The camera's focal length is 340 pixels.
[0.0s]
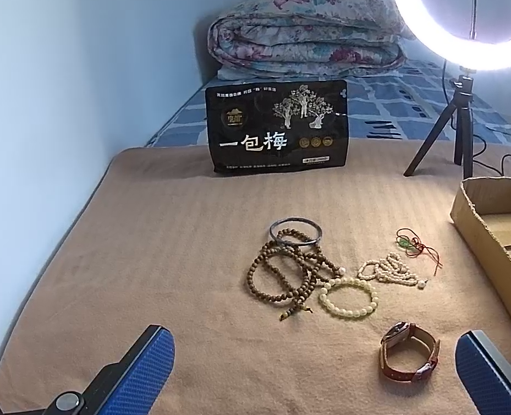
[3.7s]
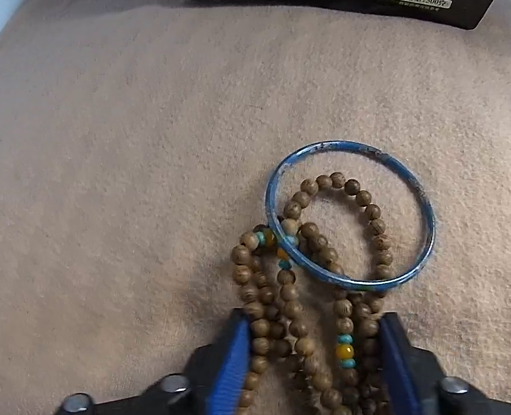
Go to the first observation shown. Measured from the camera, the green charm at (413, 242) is 16in away.
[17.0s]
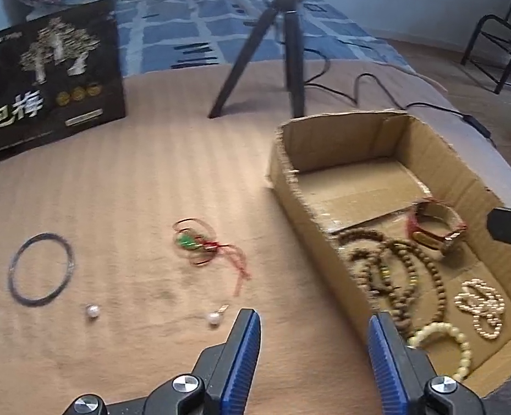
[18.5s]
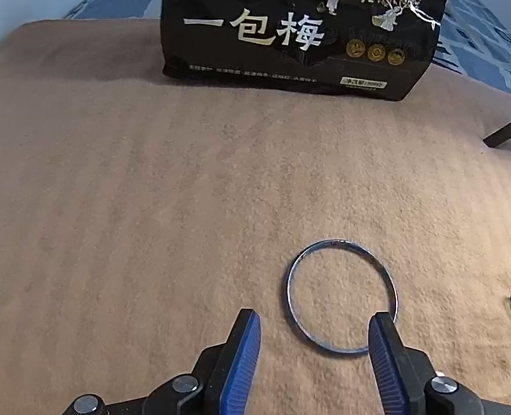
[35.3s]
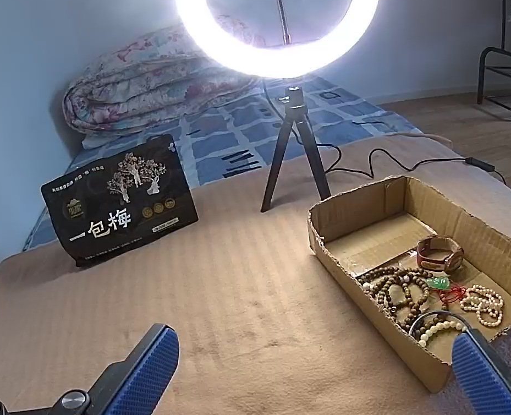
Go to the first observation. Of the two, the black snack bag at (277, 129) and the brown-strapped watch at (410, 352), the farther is the black snack bag.
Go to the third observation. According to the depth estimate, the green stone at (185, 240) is 11in from the camera.
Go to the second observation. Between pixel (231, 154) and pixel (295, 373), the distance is 4in.
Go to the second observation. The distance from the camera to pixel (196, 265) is 5in.
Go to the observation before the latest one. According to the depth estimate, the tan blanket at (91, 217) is 8in from the camera.
